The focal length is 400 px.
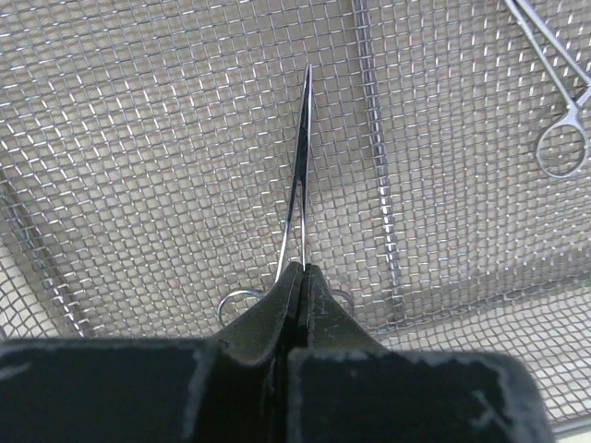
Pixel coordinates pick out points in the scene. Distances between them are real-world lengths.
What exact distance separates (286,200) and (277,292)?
0.07 m

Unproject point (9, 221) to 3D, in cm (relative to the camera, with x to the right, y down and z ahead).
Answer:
(-11.3, 0.0, 16.5)

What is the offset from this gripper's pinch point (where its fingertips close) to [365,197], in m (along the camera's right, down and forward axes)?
(0.027, -0.029, 0.025)

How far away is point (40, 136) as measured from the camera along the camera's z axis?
0.15m

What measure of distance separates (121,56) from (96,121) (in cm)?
2.6

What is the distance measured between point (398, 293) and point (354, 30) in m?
0.12

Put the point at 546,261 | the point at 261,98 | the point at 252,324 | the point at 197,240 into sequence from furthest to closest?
1. the point at 546,261
2. the point at 197,240
3. the point at 261,98
4. the point at 252,324

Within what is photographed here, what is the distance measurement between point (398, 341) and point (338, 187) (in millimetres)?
94

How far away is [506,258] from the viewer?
195 mm

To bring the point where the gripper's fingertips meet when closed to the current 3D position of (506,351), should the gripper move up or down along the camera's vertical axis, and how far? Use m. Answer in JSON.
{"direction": "down", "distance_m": 0.048}

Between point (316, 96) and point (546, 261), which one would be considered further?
point (546, 261)

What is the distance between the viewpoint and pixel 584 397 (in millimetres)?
163

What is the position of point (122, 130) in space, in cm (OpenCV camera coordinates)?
(-6.5, -3.4, 15.5)

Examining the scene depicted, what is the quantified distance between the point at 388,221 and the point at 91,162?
0.411 ft

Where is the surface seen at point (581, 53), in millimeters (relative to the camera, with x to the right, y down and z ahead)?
(119, -70, 157)

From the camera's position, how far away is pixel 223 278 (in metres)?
0.19

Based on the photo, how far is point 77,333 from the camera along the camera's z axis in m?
0.19

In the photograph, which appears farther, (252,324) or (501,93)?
(501,93)

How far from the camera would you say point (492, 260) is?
0.639 ft

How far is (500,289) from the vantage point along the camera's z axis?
203 millimetres

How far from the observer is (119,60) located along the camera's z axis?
145mm

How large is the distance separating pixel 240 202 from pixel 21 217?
3.42 inches

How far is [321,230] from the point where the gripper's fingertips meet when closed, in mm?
35

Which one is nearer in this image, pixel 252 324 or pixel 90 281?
pixel 252 324

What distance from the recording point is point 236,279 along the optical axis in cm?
18.6

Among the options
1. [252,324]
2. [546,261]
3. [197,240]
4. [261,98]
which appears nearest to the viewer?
[252,324]

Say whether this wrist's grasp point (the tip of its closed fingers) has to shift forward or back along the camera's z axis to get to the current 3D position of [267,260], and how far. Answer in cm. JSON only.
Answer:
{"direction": "forward", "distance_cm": 3.4}
